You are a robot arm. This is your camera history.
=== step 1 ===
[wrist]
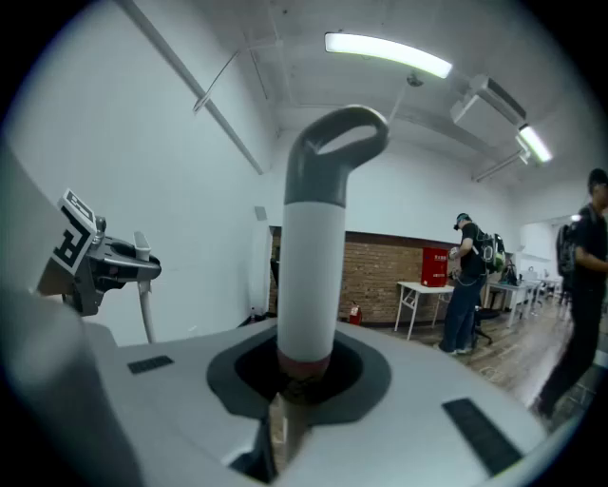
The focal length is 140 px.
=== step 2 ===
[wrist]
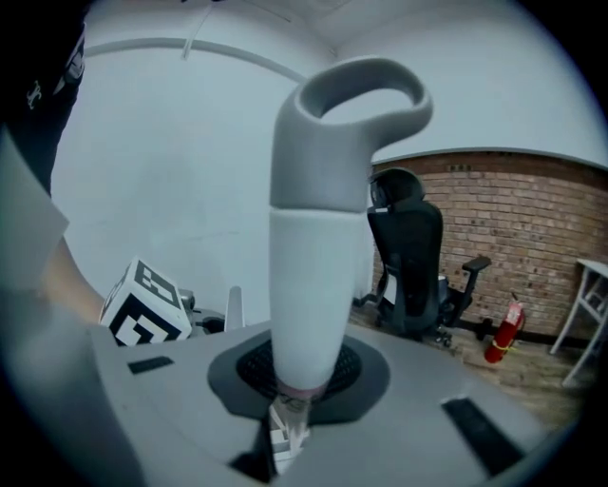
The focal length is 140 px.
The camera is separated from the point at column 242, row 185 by 0.7 m.
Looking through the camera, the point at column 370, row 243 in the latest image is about 1.3 m away.
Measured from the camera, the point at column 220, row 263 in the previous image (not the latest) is 1.2 m away.
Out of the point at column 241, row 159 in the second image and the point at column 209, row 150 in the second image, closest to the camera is the point at column 209, row 150 in the second image.
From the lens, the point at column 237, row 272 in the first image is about 1.5 m away.
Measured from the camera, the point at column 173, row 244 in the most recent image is 0.5 m away.
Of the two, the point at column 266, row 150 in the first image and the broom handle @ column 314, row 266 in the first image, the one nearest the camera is the broom handle @ column 314, row 266 in the first image.
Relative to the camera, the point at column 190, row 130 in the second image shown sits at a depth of 0.5 m.
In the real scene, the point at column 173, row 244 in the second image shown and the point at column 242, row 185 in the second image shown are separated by 0.4 m, point to point.
